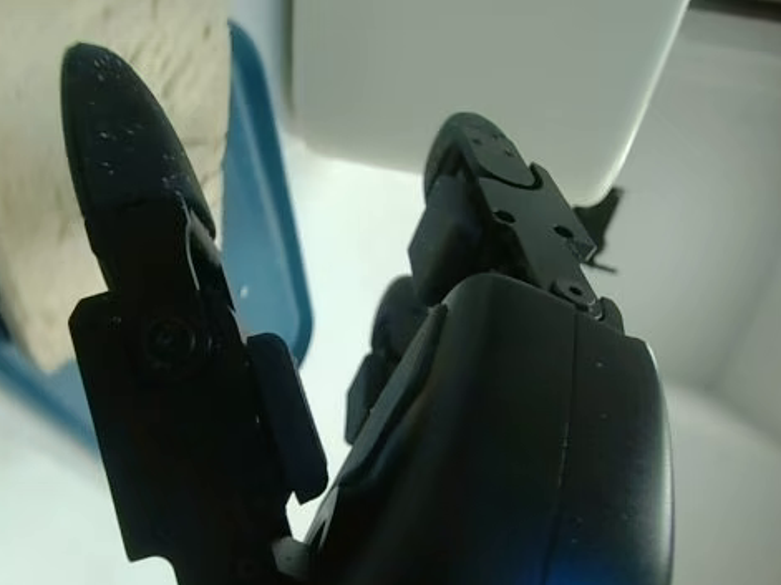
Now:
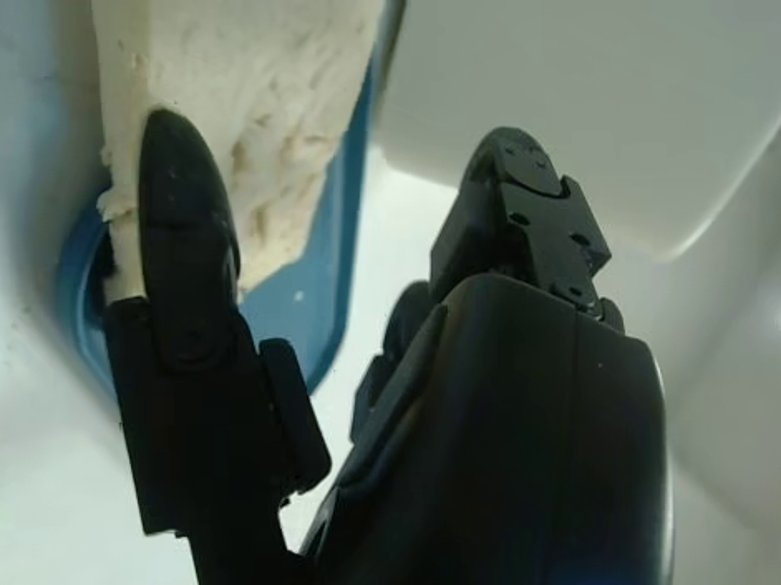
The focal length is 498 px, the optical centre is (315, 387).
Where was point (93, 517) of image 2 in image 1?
[58, 521]
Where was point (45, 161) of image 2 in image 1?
out of view
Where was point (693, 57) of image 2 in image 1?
out of view
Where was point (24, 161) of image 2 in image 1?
out of view
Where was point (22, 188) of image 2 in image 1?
out of view
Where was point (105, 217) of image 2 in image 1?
out of view
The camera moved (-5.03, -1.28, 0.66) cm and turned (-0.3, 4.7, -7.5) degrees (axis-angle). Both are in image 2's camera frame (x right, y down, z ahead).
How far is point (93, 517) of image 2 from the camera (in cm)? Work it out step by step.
Same point in image 1: (58, 521)
Lens distortion: small
Without the rotation = (58, 521) rotated by (0.3, -4.7, 7.5) degrees = (-12, 486)
Disparity in x = -12 - 93 = -105 px
Pixels from centre = -12 - 315 = -327 px
Depth = (focal length × move right - pixels from centre × move ahead) / disparity = (498 × (-5.03) - (-327) × 0.66) / (-105) = (-2504.94 - (-215.82)) / (-105) = -2289.12 / (-105) = 21.8 cm
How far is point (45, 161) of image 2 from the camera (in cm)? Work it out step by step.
Same point in image 1: out of view, so can't triangulate
Estimated depth ≈ 12.3 cm
